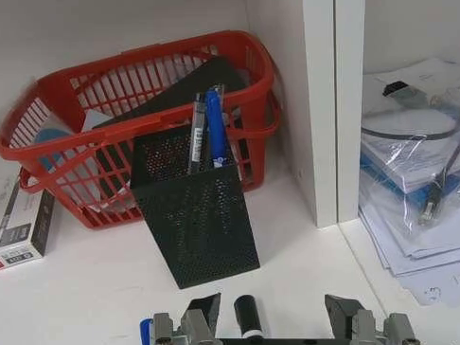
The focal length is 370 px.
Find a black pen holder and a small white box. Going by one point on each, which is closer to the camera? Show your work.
Black pen holder: at (196, 213), depth ≈ 26.3 cm
Small white box: at (12, 240), depth ≈ 36.3 cm
Depths: 26.3 < 36.3
Closer: black pen holder
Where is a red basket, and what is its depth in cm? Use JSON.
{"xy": [63, 166], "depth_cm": 30.1}
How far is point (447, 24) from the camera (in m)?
0.48
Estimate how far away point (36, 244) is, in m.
0.37
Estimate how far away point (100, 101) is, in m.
0.45
